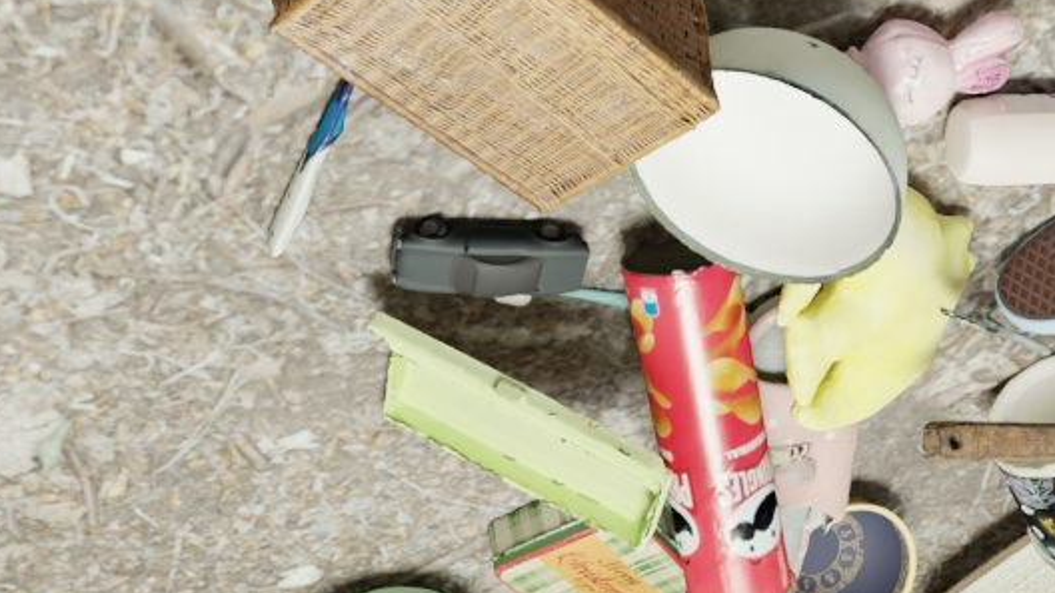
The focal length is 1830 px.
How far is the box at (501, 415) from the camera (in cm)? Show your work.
Opposite edges: (369, 328), (666, 487)
Physical span: about 20.0 cm
Span in the image = sqrt((666 - 369)^2 + (487 - 328)^2) = 337 px
Distance = focal length * physical span / span in the image = 1830 * 20.0 / 337 = 108.6 cm
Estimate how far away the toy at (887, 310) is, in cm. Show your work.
Opposite edges: (785, 376), (971, 229)
Physical span: about 14.4 cm
Span in the image = sqrt((971 - 785)^2 + (376 - 229)^2) = 237 px
Distance = focal length * physical span / span in the image = 1830 * 14.4 / 237 = 111.2 cm
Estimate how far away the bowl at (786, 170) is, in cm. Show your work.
Opposite edges: (633, 163), (906, 163)
Physical span: about 14.5 cm
Span in the image = 906 - 633 = 273 px
Distance = focal length * physical span / span in the image = 1830 * 14.5 / 273 = 97.2 cm
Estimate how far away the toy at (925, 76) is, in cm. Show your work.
Opposite edges: (880, 85), (1021, 20)
Physical span: about 8.5 cm
Span in the image = sqrt((1021 - 880)^2 + (85 - 20)^2) = 155 px
Distance = focal length * physical span / span in the image = 1830 * 8.5 / 155 = 100.4 cm
